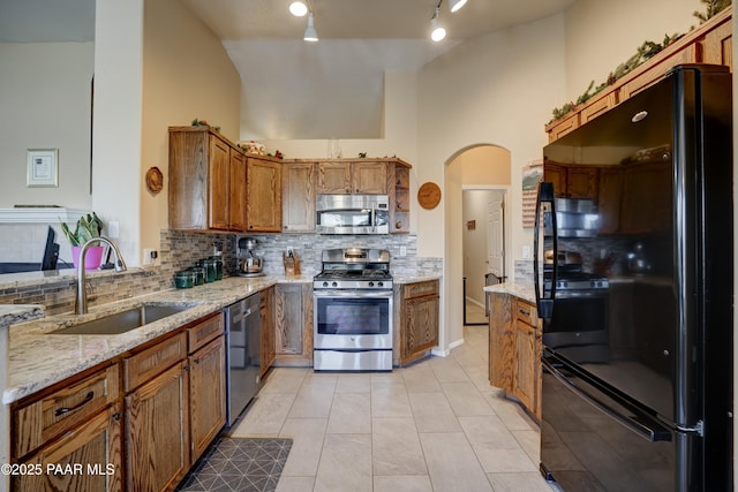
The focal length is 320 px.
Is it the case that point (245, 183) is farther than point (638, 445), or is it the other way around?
point (245, 183)

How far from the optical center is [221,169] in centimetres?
282

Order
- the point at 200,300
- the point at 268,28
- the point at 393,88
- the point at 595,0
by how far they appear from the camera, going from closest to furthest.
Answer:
1. the point at 200,300
2. the point at 595,0
3. the point at 268,28
4. the point at 393,88

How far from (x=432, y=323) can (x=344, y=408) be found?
4.90 ft

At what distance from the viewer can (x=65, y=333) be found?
1.52 m

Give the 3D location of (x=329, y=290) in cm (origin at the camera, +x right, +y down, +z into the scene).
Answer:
(-40, 45, 324)

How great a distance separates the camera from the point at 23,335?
1.38 metres

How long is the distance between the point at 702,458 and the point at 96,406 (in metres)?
1.98

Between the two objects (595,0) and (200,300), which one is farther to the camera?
(595,0)

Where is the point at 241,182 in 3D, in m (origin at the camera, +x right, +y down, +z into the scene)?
(-1.30, -0.65, 3.29)

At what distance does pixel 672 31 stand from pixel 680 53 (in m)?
0.79

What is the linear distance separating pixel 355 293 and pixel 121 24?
109 inches

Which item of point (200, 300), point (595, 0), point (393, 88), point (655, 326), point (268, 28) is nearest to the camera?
point (655, 326)

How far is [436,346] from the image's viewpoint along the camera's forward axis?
370cm

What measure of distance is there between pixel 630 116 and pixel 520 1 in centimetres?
243

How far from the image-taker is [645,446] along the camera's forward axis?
1095 millimetres

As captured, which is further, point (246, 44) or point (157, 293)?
point (246, 44)

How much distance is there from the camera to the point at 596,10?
254 cm

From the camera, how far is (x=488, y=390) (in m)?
2.86

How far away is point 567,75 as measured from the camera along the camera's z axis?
290 centimetres

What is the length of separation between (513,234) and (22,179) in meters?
4.44

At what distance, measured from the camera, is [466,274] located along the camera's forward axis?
23.1 feet

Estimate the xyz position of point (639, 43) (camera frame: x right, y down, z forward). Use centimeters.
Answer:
(182, -137, 216)
